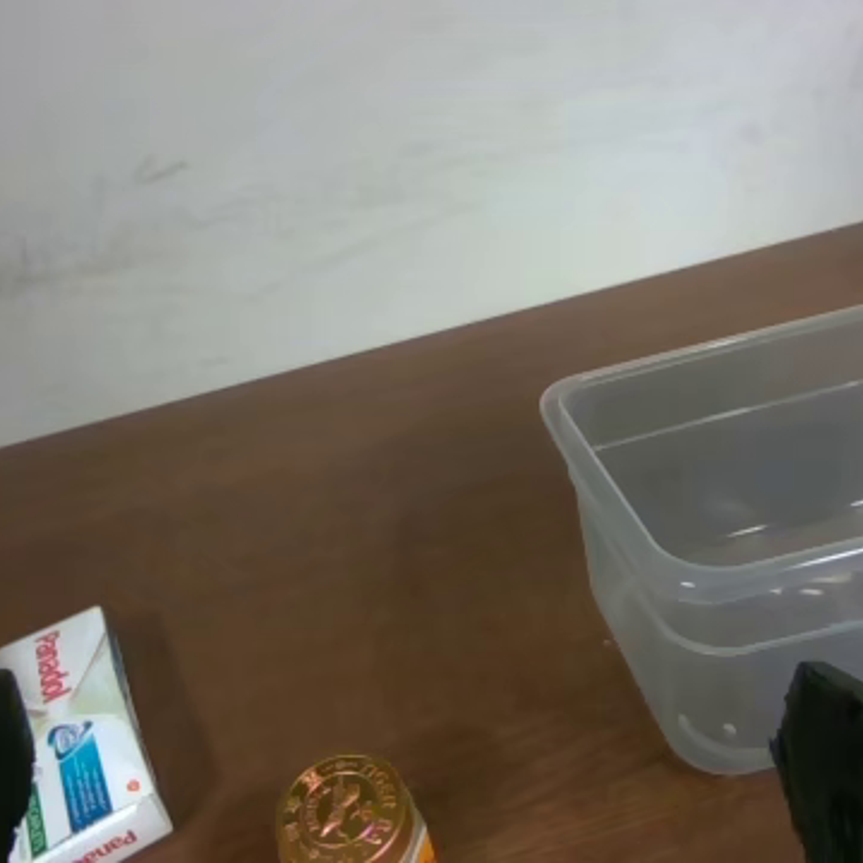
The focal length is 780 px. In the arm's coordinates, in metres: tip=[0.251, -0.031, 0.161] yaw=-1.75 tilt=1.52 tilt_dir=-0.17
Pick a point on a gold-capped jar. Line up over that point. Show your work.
Gold-capped jar: at (348, 818)
Spot straight below the gripper: below the image
Gap right in the image ≈ -0.040 m
Gap up in the image ≈ 0.071 m
Image right, in the arm's axes = (cos(yaw), sin(yaw)) = (cos(-1.75), sin(-1.75)) = (-0.178, -0.984)
Image up, in the arm's axes = (-sin(yaw), cos(yaw)) = (0.984, -0.178)
Move = gap right * image right + gap up * image up = -0.040 * (-0.178, -0.984) + 0.071 * (0.984, -0.178) = (0.077, 0.027) m
Target = tip + move = (0.251, -0.031) + (0.077, 0.027) = (0.328, -0.004) m
Distance to move = sqrt(0.077^2 + 0.027^2) = 0.082 m
Already lined up (within 0.02 m)? 0.082 >= 0.02, so no
